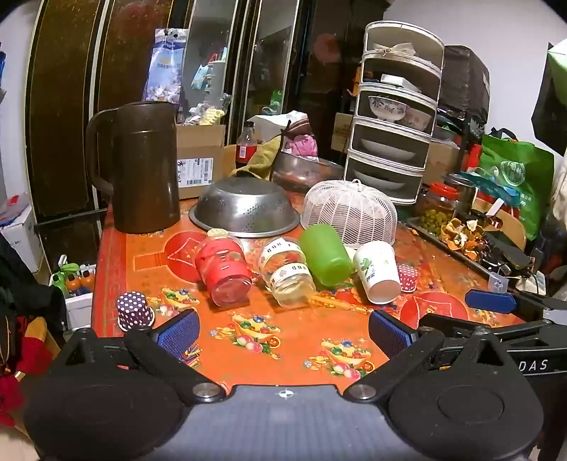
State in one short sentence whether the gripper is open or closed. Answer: The gripper is open.
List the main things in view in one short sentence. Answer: A dark brown pitcher, metal bowls, a white basket, red, clear, green and white cups, a tiered white rack, cardboard boxes and bags are in view.
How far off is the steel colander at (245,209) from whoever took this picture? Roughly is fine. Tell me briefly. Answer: Somewhere near 516 mm.
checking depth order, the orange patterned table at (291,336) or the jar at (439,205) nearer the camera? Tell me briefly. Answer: The orange patterned table sits closer.
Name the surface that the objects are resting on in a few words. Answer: A table with an orange patterned covering.
